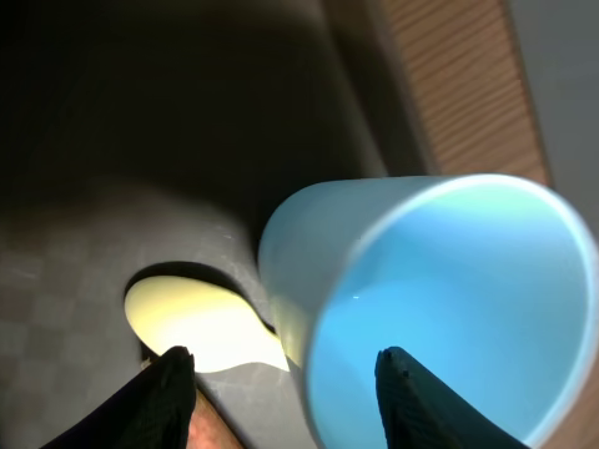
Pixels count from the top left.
Could you estimate how far pixel (348, 75) is from the camera? (in centimeters) A rough figure will do. Return JSON.
=> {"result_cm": 16}
Find the distance between pixel (452, 100) and the camera. (in centimeters) A rough figure will do. Return JSON.
=> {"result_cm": 17}
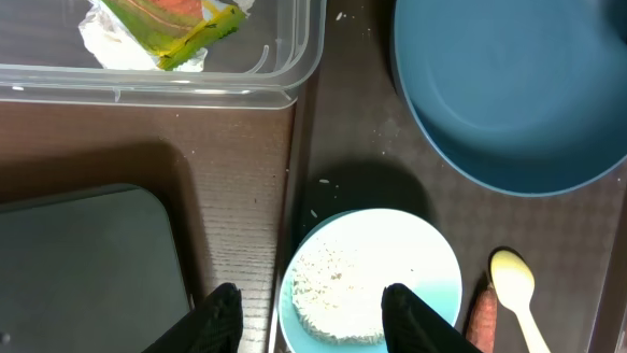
Could you estimate how far pixel (322, 263) is from the camera? (in centimeters) A rough figure will do. Return JSON.
=> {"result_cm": 24}
Find the distance between pixel (530, 95) and the camera. (in centimeters) A rough figure will do. Return JSON.
=> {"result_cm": 27}
